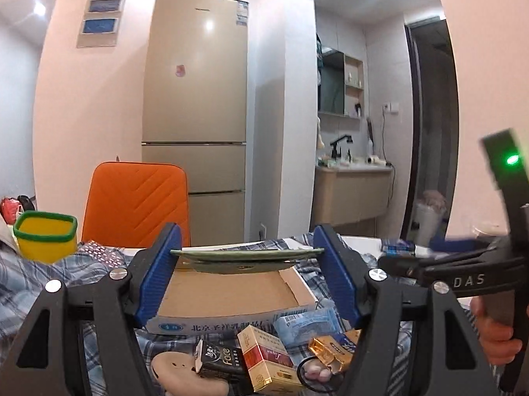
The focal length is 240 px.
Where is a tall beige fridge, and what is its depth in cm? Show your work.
Location: (195, 75)
Opposite edges: (142, 118), (246, 120)
Apparent span = sqrt((246 - 142)^2 + (120 - 118)^2) = 104 px
Actual span ≈ 51.3 cm
Distance from the camera = focal length * actual span / apparent span = 240 * 51.3 / 104 = 118.4 cm
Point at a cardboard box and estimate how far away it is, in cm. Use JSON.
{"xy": [199, 303], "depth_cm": 32.7}
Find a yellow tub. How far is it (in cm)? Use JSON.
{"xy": [47, 237], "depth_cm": 30.4}
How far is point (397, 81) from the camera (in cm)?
179.8
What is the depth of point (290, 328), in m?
0.245
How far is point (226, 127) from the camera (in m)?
1.186
